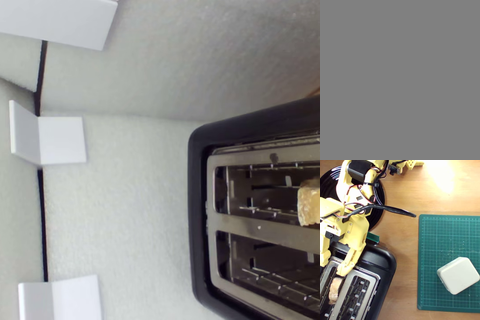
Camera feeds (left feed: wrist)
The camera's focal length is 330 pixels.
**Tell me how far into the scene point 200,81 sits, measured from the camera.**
approx. 0.513 m

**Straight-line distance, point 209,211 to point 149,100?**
approx. 0.236 m

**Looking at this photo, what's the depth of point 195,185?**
approx. 0.422 m

